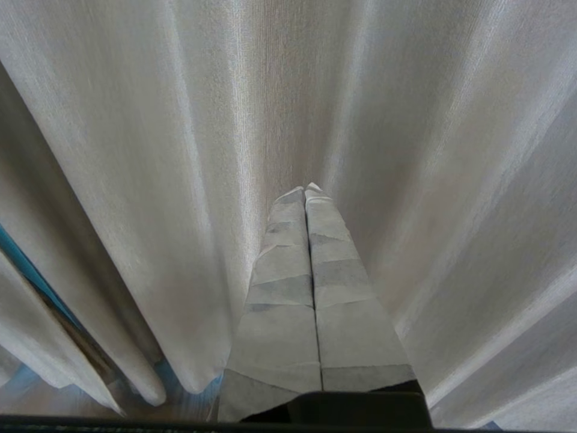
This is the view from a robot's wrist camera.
Q: Camera-to-point 355,47 range?
a) 136 millimeters
b) 258 millimeters
A: a
Q: Let me know the depth of point 357,85.
a) 66 millimeters
b) 144 millimeters
A: b
Q: How distant is point 314,53 from point 351,55? (in mm)
A: 13 millimeters
Q: distance from point 357,85 to point 258,79?
a) 18 millimeters
b) 37 millimeters
A: b
Q: How far away from the viewer does point 351,55 sit?
a) 137 millimeters
b) 266 millimeters
A: a
Q: camera to point 195,113 distance pls
a) 95 millimeters
b) 234 millimeters
c) 149 millimeters
d) 368 millimeters
A: c
